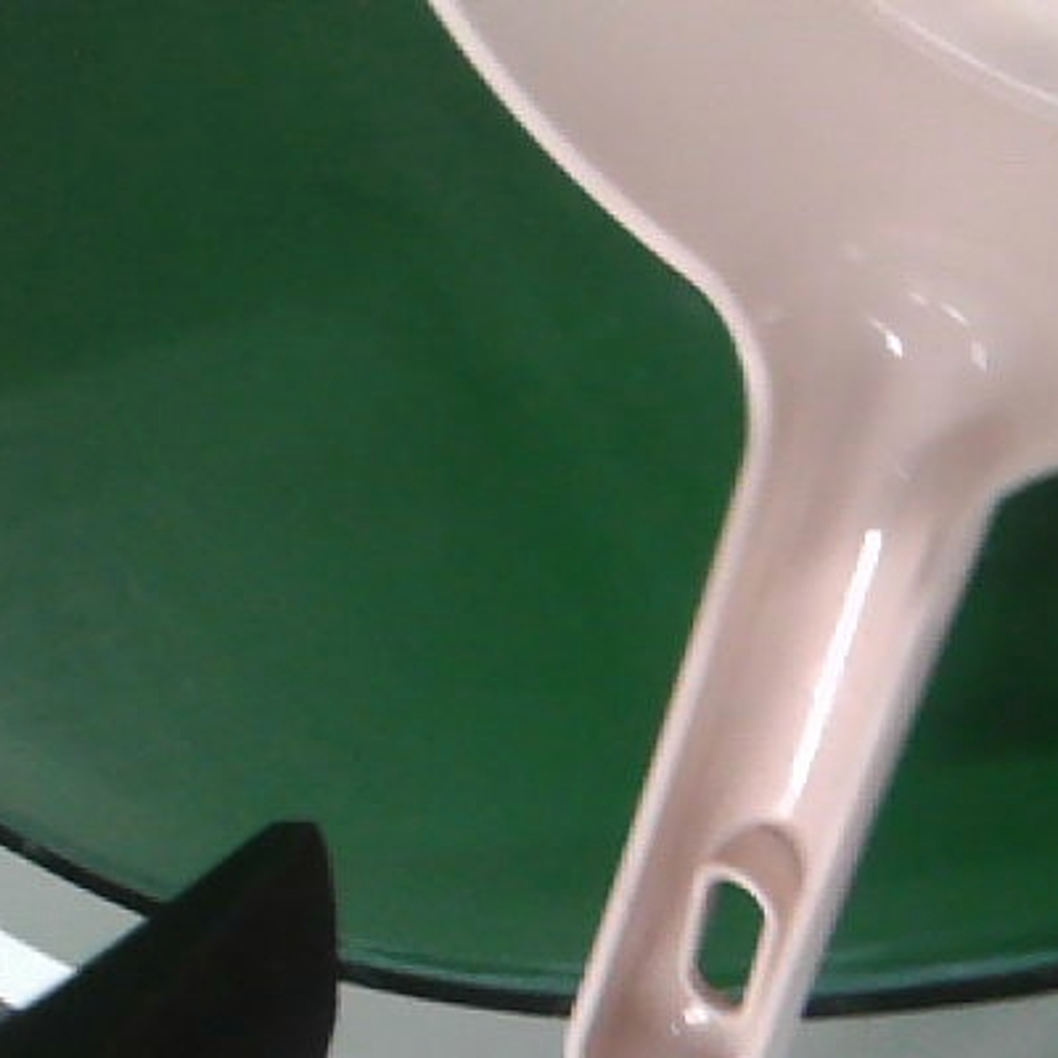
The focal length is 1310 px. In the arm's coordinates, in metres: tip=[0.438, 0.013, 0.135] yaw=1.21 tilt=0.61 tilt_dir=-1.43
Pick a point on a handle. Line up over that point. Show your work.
Handle: at (794, 715)
Spot straight below the gripper: (911, 640)
Error right in the picture ~ -0.012 m
Error up in the picture ~ -0.015 m
Picture right, in the arm's axes = (cos(yaw), sin(yaw)) = (cos(1.21), sin(1.21)) = (0.353, 0.936)
Picture up, in the arm's axes = (-sin(yaw), cos(yaw)) = (-0.936, 0.353)
Move = error right * picture right + error up * picture up = -0.012 * (0.353, 0.936) + (-0.015) * (-0.936, 0.353) = (0.010, -0.017) m
New position = tip + move = (0.438, 0.013) + (0.010, -0.017) = (0.448, -0.004) m
Length of the move = sqrt(0.010**2 + (-0.017)**2) = 0.01972 m
Lined up to begin with (within 0.02 m)? 0.01972 < 0.02, so yes
